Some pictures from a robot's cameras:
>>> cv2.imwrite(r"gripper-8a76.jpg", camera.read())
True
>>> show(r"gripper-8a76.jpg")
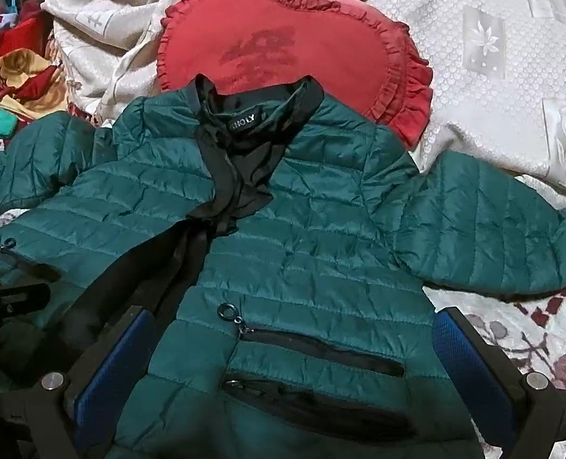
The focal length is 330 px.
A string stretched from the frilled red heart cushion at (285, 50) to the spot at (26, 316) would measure 16.8 in.
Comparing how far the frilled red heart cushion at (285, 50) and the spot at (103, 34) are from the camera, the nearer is the frilled red heart cushion at (285, 50).
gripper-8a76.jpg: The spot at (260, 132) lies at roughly 16.1 in from the camera.
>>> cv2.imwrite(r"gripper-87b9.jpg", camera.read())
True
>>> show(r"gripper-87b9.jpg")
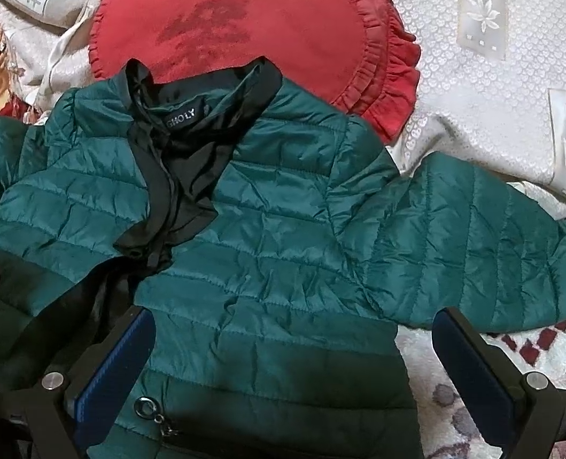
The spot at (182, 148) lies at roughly 12.9 in from the camera.
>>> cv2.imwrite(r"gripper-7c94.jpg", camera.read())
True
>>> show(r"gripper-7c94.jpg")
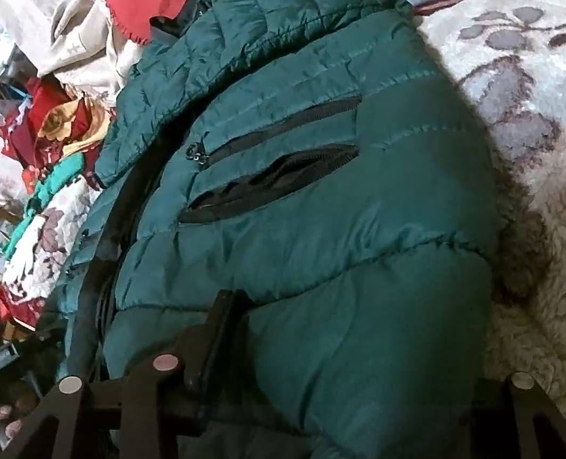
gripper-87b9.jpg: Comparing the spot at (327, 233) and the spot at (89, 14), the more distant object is the spot at (89, 14).
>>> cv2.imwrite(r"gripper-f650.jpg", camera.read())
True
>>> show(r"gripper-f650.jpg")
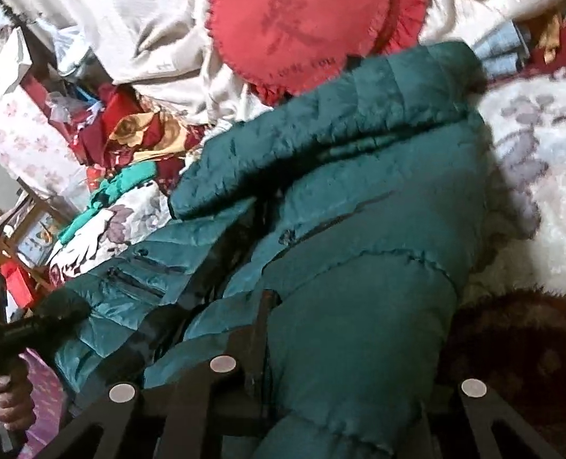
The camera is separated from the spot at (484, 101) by 12.4 in.
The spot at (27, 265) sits 53.2 in from the camera.
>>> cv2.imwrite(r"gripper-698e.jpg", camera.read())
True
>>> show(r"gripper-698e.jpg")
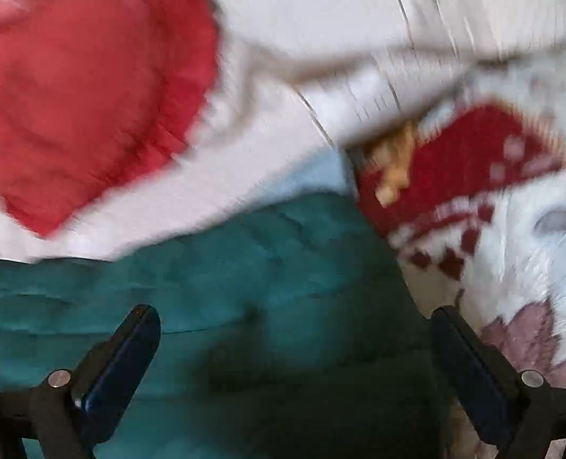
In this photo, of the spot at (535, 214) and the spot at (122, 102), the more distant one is the spot at (122, 102).
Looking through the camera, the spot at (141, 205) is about 13.3 in away.
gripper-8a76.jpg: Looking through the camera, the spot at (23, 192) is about 13.4 in away.
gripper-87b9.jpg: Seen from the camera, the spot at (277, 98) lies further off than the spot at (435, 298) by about 2.1 in.
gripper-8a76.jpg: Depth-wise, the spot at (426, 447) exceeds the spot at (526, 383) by 3.2 in.
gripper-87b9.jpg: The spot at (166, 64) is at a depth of 12.6 in.
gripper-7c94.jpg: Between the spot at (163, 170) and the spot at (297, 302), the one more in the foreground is the spot at (297, 302).
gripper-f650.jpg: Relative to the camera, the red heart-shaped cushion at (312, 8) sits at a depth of 18.5 in.
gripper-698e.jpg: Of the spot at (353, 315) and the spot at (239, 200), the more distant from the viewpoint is the spot at (239, 200).
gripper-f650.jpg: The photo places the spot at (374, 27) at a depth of 18.1 in.
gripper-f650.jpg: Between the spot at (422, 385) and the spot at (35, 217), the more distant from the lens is the spot at (35, 217).
